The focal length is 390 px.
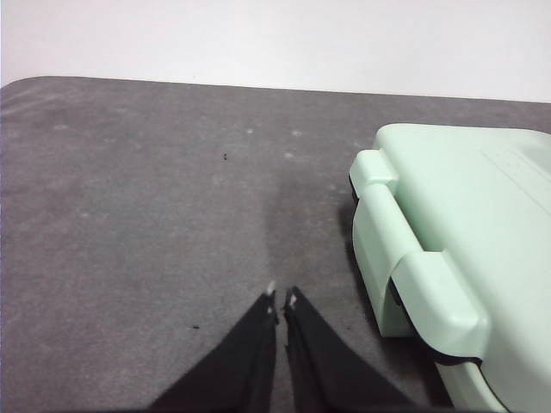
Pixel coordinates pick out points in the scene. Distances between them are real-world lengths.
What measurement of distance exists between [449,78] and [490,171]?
1.652 feet

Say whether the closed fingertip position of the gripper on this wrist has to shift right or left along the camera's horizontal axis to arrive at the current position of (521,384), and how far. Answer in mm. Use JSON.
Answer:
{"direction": "right", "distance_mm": 92}

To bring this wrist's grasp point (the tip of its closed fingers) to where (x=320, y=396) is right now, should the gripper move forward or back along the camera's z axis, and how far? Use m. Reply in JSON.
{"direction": "back", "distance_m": 0.053}

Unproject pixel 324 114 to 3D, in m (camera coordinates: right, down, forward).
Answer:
(0.064, -0.141, 0.597)

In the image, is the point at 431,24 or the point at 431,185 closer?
the point at 431,185

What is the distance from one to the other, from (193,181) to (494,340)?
0.307 meters

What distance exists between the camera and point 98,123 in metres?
0.504

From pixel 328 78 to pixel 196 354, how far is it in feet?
1.862

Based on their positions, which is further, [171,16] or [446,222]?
[171,16]

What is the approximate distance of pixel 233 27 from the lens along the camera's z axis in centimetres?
62.9

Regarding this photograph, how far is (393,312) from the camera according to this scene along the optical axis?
23.5cm

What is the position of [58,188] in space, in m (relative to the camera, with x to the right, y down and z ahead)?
(-0.211, -0.017, 0.371)

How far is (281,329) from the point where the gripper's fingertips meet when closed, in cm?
14.2

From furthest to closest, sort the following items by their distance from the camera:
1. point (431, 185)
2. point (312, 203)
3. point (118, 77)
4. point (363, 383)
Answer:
point (118, 77) > point (312, 203) > point (431, 185) > point (363, 383)

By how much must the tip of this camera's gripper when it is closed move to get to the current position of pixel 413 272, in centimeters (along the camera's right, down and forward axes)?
(6.6, 0.4, 7.5)

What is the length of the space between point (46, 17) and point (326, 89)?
18.11 inches

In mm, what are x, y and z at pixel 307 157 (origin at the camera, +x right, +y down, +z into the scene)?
(31, -60, 469)

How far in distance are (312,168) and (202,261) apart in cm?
19.3

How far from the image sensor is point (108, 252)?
303 mm

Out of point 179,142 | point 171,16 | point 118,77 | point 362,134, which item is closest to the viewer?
point 179,142

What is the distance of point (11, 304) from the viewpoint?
25.6 centimetres

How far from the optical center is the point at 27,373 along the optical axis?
8.53 inches

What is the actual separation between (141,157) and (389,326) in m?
0.320

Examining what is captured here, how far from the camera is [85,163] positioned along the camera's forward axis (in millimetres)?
415

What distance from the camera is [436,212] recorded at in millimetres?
228

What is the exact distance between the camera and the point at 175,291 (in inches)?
10.82

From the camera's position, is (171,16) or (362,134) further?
(171,16)
